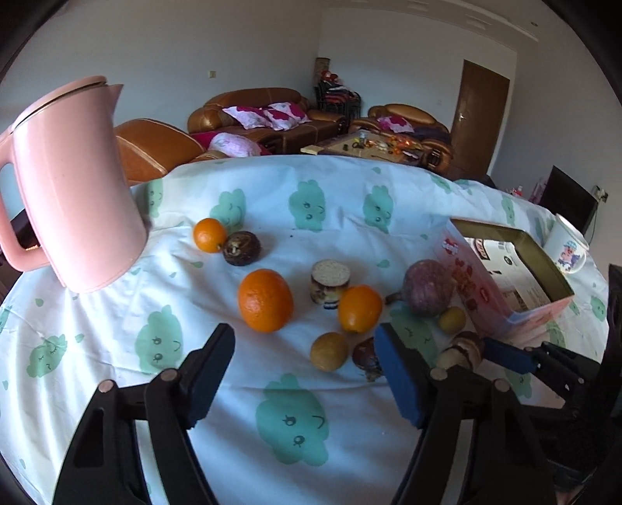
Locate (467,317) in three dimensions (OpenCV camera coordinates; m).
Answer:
(0.165, 0.053, 0.195)

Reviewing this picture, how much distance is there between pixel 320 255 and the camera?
24.7 centimetres

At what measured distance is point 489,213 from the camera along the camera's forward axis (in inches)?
11.73

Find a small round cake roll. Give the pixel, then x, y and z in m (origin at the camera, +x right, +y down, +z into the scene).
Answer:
[331, 286], at (0.021, 0.016, 0.181)

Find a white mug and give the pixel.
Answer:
[566, 249]

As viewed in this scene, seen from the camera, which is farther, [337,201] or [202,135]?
[202,135]

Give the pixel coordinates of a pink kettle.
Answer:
(73, 187)

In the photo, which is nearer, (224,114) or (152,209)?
(152,209)

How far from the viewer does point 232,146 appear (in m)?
1.102

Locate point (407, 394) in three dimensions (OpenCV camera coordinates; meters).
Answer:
(0.036, 0.045, 0.068)

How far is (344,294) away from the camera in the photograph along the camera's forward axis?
0.180 metres

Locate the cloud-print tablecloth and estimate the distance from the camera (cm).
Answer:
(116, 311), 17.1 cm

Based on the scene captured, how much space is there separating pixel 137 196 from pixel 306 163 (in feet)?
0.799

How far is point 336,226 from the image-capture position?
0.280 metres

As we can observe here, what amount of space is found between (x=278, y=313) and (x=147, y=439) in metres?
0.134

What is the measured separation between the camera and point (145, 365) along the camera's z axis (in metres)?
0.139

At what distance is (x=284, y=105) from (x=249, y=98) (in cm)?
47.3

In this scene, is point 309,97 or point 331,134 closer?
point 331,134

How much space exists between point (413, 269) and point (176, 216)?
0.276 m

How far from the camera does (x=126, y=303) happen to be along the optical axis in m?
0.179

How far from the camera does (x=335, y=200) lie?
0.280 meters

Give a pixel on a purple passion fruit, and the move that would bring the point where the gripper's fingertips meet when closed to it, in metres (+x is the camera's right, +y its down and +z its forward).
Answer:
[429,288], offset (0.100, -0.017, 0.040)
